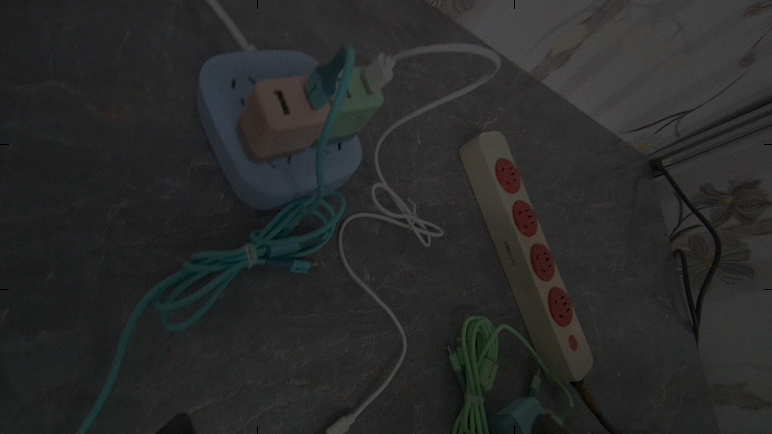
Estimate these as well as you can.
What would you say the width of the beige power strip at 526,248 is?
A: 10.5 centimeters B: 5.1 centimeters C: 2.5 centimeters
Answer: B
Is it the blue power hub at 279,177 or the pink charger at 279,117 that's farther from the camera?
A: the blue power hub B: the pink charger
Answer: A
